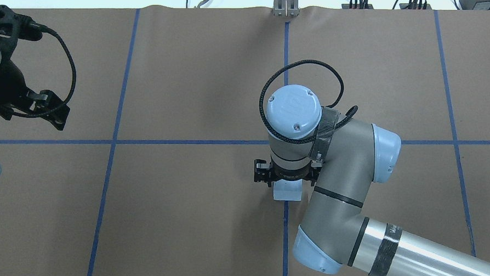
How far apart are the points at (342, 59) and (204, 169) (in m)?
0.450
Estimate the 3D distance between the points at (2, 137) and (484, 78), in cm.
117.4
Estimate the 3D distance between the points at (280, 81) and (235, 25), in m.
0.214
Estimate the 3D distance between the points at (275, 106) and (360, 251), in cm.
22.6
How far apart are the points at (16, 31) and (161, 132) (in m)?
0.380
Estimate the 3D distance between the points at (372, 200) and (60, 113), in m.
0.618
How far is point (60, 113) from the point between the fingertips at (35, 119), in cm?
8.6
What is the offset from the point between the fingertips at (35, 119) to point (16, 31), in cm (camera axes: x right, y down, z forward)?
6.0, -10.2, -13.0
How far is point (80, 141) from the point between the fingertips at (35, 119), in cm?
22.4
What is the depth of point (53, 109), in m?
0.599
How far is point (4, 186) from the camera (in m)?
0.852
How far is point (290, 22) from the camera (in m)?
1.021
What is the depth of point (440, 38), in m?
1.016
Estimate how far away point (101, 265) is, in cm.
79.2
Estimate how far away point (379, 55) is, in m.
0.990
